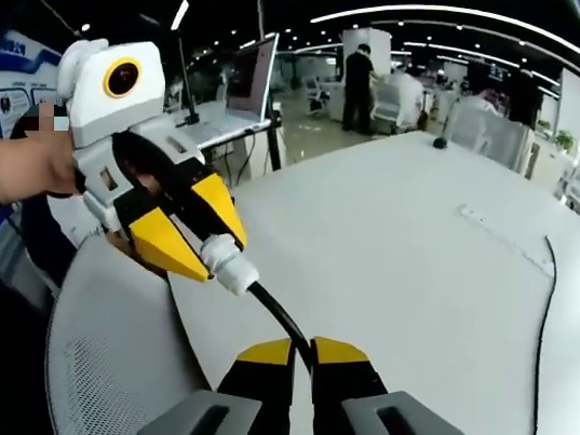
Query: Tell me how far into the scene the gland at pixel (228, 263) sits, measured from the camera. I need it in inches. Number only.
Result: 4.3
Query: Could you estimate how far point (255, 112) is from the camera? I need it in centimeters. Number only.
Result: 56.4
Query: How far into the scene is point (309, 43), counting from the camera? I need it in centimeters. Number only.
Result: 449.8
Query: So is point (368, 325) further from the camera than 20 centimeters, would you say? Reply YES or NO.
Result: YES
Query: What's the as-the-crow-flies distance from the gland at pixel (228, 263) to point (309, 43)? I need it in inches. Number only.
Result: 244.8
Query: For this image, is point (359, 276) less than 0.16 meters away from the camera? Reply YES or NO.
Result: NO
